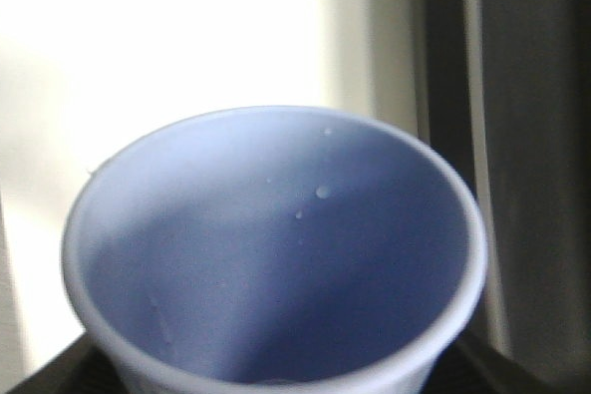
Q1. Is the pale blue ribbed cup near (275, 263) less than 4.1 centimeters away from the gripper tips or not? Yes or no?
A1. Yes

